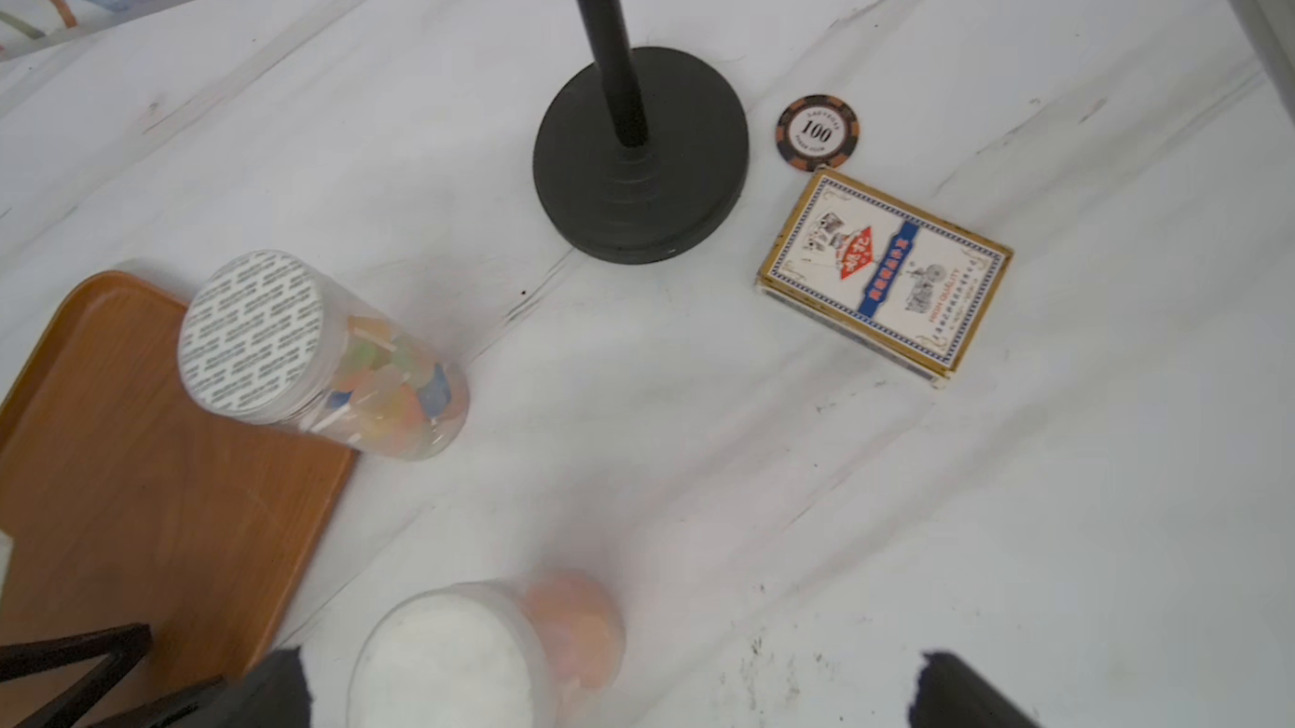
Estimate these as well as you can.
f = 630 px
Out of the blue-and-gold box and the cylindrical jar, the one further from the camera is the blue-and-gold box.
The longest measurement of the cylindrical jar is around 11.9 cm.
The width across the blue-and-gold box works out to 6.0 cm.
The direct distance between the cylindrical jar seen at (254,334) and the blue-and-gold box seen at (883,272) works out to 24.3 cm.
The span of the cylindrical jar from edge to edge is 4.9 cm.
